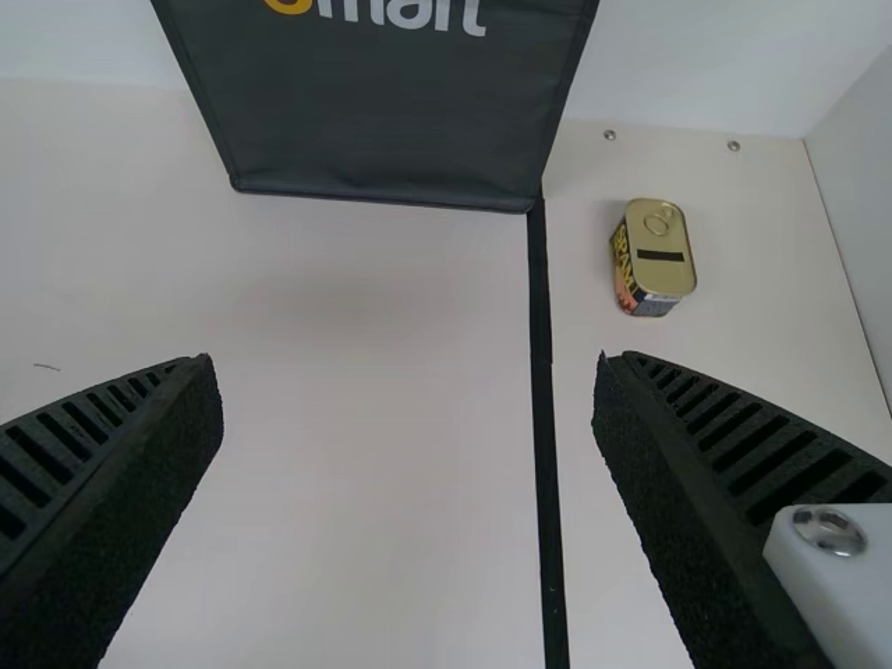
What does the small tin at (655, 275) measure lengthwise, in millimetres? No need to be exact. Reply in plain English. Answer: At full length, the small tin at (655, 275) measures close to 106 millimetres.
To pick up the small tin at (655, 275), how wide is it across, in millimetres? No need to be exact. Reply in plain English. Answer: A gripper closing on the small tin at (655, 275) needs an opening of about 63 millimetres.
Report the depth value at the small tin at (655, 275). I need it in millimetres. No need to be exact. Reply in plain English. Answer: The small tin at (655, 275) lies at roughly 463 millimetres from the camera.
